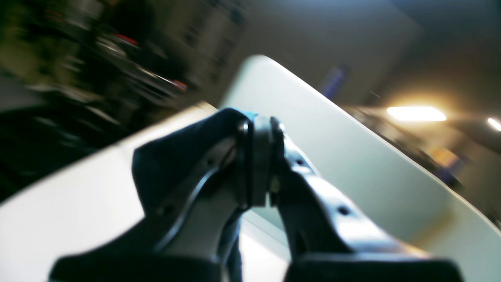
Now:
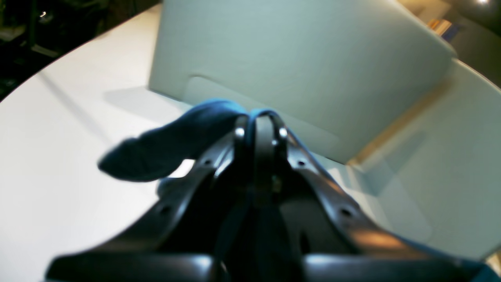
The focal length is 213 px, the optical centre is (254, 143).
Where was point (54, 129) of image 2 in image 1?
[111, 188]
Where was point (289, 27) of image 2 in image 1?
[308, 141]
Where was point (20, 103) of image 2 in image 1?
[93, 162]
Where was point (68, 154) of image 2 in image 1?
[116, 211]
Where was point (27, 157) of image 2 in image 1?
[87, 208]
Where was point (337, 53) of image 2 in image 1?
[346, 167]
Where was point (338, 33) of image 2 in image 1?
[347, 152]
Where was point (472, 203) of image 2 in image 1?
out of view
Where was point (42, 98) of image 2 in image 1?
[109, 161]
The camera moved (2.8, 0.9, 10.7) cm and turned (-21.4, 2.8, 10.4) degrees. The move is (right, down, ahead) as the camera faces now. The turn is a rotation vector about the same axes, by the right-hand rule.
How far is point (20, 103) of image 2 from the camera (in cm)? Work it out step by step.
Match in image 1: (93, 162)
Lens distortion: too large to triangulate
Depth ≈ 43.5 cm
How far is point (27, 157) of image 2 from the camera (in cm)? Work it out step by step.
Match in image 1: (87, 208)
Lens distortion: too large to triangulate
Depth ≈ 36.5 cm
